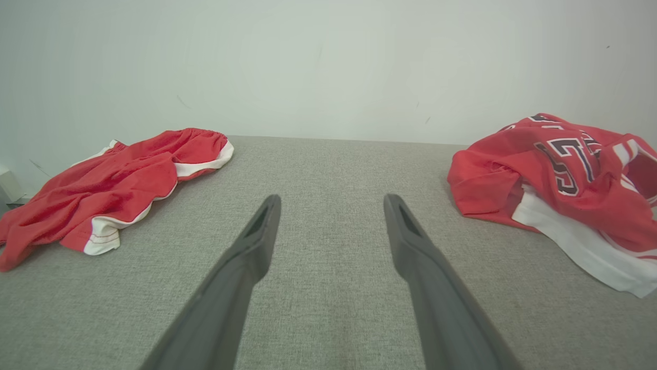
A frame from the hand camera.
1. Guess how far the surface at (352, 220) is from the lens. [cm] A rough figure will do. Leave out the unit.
26
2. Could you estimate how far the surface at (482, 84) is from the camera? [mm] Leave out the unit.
582
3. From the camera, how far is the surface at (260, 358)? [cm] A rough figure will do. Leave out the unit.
16
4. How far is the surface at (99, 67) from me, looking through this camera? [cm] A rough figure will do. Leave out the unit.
56
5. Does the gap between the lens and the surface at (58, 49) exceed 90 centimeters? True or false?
False.
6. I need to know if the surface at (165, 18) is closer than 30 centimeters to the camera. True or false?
False.
